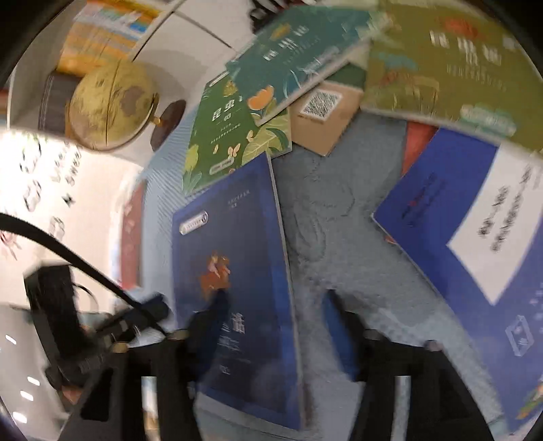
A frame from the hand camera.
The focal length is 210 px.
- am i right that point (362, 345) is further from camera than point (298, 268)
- No.
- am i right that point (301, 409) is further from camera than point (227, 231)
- No.
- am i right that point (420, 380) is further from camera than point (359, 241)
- No.
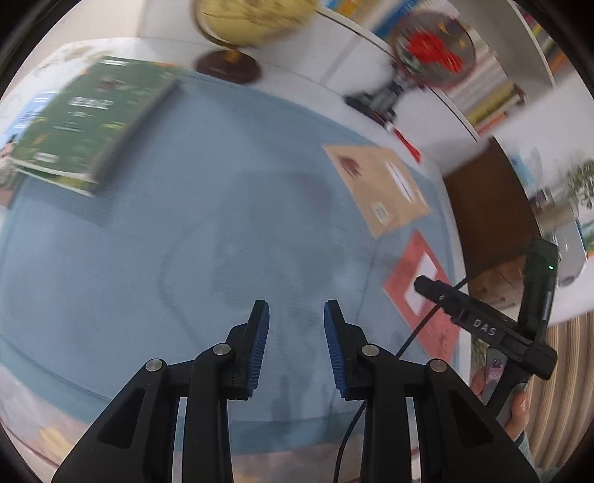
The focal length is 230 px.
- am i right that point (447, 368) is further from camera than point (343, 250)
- No.
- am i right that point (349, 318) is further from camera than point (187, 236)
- Yes.
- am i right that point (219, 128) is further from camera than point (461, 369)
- No.
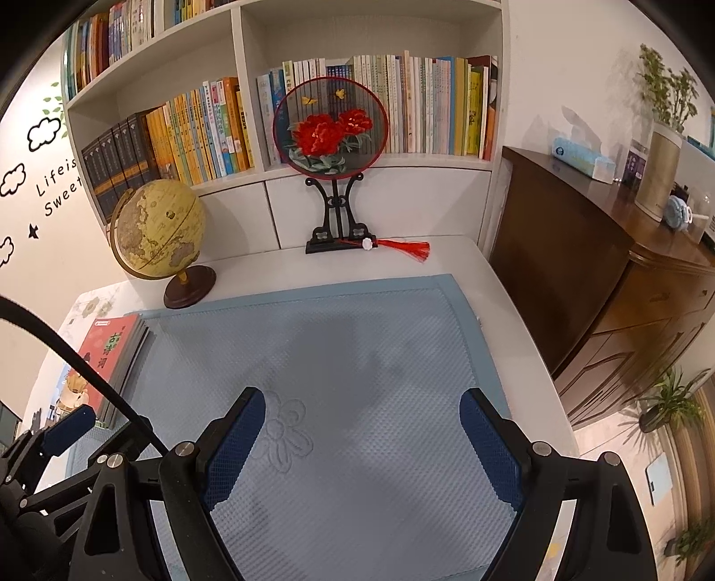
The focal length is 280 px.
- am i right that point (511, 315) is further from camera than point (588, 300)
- Yes.
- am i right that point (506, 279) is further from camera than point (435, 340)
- Yes.
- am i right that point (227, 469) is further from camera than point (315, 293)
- No.
